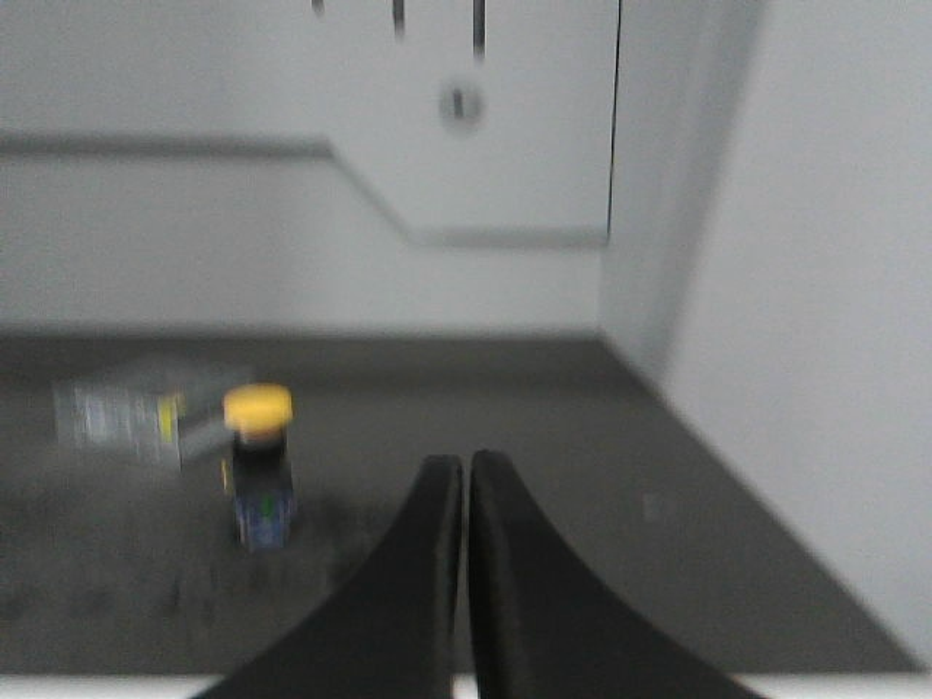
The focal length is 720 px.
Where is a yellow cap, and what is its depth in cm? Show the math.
Pixel: (257, 407)
Opposite edges: (224, 409), (291, 409)
Span in the image = 291 - 224 = 67 px
Physical span ≈ 3.7 cm
Distance = focal length · physical span / span in the image = 720 · 3.7 / 67 = 39.8 cm
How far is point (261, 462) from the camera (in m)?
0.41
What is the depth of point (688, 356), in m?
0.63
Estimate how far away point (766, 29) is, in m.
0.50
